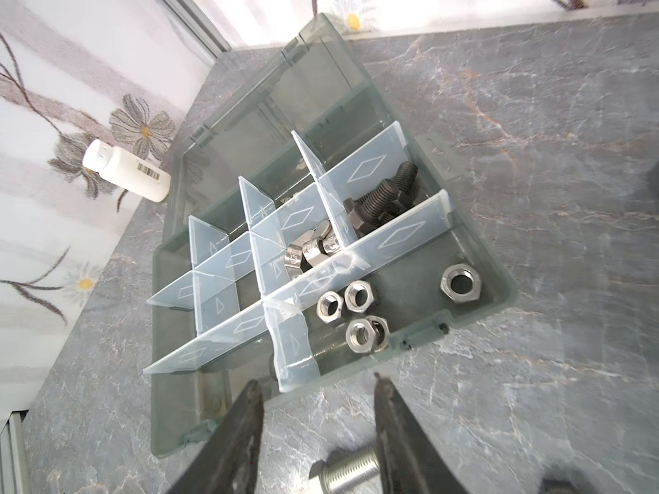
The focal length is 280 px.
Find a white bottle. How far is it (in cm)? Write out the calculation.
Position in the image: (118, 165)
Endpoints: (120, 186), (134, 155)
Apparent size = √((134 - 120)² + (186 - 155)²) = 34 px
True size ≈ 4.8 cm
Depth = focal length × true size / apparent size = 280 × 4.8 / 34 = 39.5 cm
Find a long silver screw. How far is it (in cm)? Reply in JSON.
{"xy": [337, 477], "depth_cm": 18.8}
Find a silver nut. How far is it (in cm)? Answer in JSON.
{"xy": [461, 282], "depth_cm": 19.6}
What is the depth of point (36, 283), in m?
0.468
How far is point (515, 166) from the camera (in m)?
0.206
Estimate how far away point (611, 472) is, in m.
0.140
